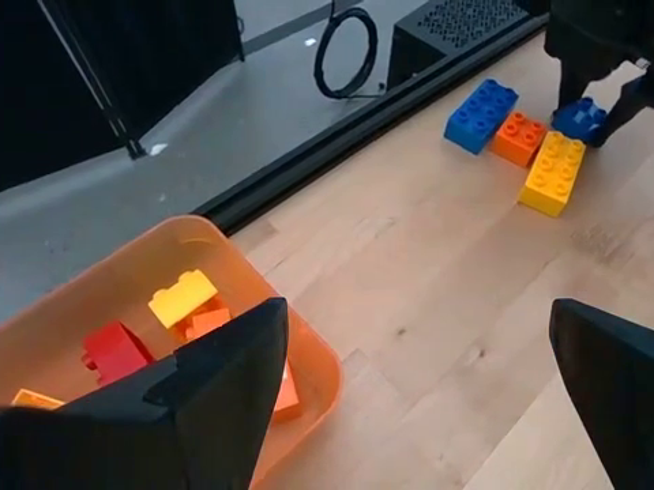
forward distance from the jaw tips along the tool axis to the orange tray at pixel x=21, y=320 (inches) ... 2.9
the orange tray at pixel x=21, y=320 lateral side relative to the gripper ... left
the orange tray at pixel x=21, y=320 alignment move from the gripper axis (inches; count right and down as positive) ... [-6.7, 1.6]
